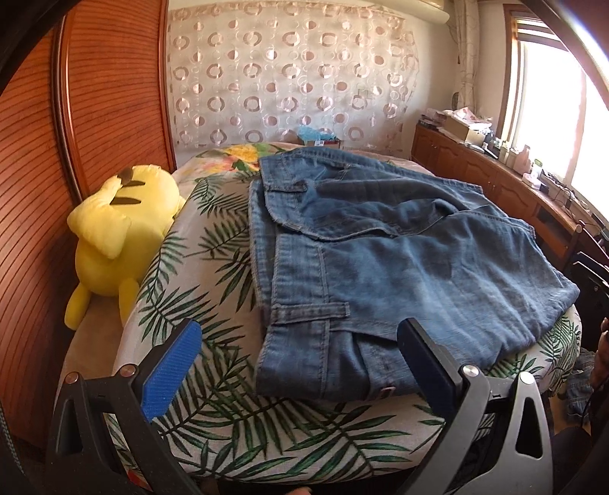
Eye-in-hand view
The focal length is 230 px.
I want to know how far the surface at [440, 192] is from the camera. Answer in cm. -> 30.8 centimeters
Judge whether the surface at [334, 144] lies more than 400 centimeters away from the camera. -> no
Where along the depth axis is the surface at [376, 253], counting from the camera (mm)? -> 228 millimeters
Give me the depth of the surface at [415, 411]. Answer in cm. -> 12.9 centimeters
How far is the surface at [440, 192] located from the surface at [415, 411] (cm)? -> 30.7 centimeters
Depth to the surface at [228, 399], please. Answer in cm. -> 13.7 centimeters
